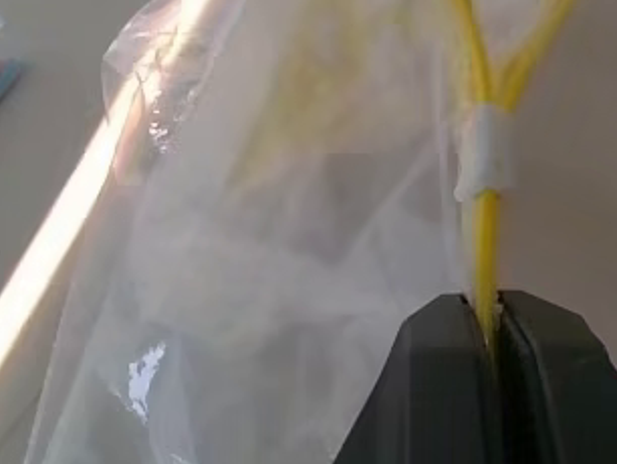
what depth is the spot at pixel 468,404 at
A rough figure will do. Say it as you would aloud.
seven centimetres
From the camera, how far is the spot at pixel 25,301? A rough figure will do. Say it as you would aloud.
thirty-one centimetres
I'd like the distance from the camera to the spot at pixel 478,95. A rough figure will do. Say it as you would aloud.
eleven centimetres
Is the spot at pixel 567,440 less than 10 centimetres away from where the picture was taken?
yes
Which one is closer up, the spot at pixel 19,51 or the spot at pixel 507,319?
the spot at pixel 507,319
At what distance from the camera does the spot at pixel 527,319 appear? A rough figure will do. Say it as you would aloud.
eight centimetres
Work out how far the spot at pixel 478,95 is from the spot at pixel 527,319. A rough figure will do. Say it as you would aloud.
four centimetres
